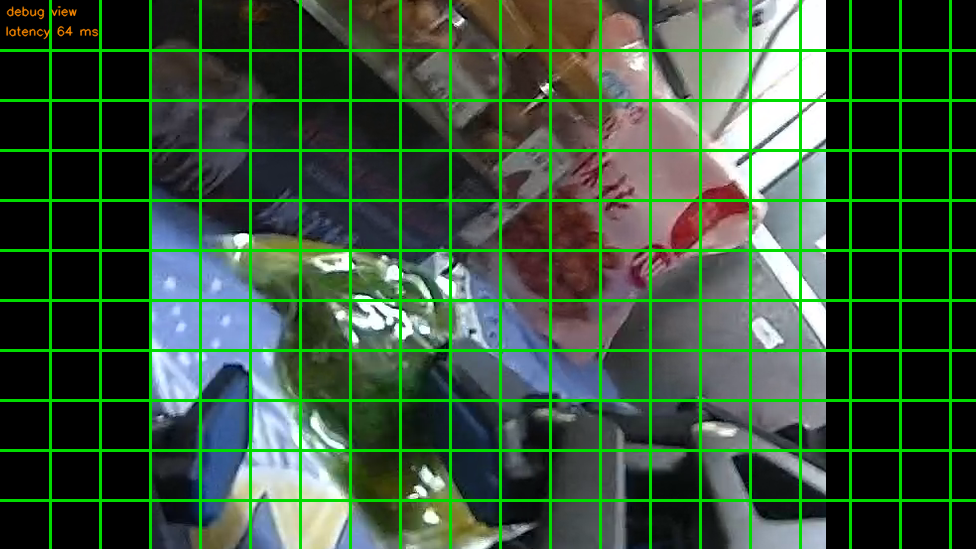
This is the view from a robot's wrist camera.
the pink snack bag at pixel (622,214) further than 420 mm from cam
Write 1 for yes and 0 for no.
1
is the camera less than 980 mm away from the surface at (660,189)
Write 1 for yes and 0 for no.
1
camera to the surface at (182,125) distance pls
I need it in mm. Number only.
225
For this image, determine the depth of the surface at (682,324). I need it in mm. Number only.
818
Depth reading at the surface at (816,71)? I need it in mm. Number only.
809
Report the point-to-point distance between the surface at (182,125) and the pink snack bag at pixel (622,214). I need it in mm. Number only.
436
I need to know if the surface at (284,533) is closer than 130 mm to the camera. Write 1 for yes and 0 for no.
0
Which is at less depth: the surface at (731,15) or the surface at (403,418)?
surface at (403,418)
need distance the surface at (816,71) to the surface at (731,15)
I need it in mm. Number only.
207
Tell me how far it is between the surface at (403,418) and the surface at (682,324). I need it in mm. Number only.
712
